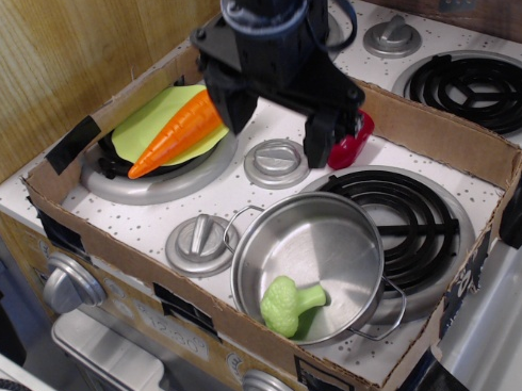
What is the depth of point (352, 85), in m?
0.322
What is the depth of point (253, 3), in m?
0.283
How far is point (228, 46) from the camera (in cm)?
34.1
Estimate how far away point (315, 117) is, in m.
0.331
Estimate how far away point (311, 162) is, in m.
0.368
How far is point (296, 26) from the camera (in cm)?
30.4
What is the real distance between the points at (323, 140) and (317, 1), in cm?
7.0
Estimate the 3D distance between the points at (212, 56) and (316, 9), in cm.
6.8
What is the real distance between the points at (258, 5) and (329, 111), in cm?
7.1
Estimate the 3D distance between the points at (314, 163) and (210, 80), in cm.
7.4
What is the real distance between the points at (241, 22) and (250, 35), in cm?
0.7
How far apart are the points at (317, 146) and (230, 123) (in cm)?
6.4
